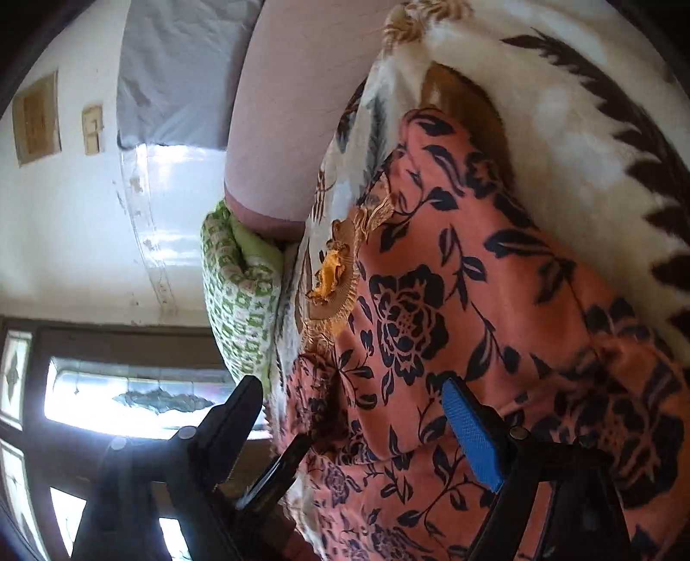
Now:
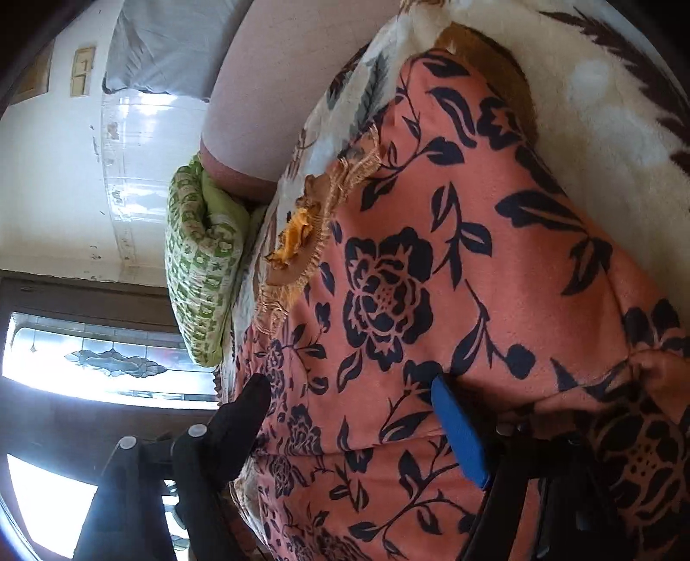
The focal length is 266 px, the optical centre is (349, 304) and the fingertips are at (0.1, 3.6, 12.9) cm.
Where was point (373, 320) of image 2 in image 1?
[397, 343]
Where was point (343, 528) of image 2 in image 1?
[392, 520]
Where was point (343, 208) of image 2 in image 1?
[364, 250]
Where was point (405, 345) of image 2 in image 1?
[424, 360]
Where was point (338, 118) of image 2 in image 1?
[351, 162]
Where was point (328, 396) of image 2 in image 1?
[377, 409]
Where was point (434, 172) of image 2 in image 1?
[437, 217]
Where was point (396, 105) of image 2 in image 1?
[399, 158]
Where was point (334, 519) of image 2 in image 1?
[385, 514]
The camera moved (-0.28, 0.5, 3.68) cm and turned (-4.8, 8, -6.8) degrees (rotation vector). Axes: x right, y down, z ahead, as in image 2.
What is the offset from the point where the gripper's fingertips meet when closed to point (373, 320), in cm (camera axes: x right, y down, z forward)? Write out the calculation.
Match in image 1: (397, 343)
Lens distortion: too large to triangulate
Depth by eye ~ 14.8 cm
Right of the camera = (x - centre x) * depth / focal length = (373 - 349) * 14.8 / 266 = 1.3 cm
Down from the camera = (y - centre y) * depth / focal length = (320 - 304) * 14.8 / 266 = 0.9 cm
From the fingertips = (right, down, depth) - fingertips = (1.3, 0.9, 14.8) - (0.1, 3.6, 12.9) = (1.2, -2.7, 1.9) cm
Would the fingertips close on that exact spot? no
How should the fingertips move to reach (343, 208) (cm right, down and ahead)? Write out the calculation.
Match in image 1: (364, 250)
Lens distortion: too large to triangulate
Depth by eye ~ 17.1 cm
Right of the camera ~ -0.4 cm
Down from the camera ~ -6.5 cm
From the fingertips = (right, down, depth) - fingertips = (-0.4, -6.5, 17.1) - (0.1, 3.6, 12.9) = (-0.5, -10.1, 4.2) cm
Would the fingertips close on that exact spot? no
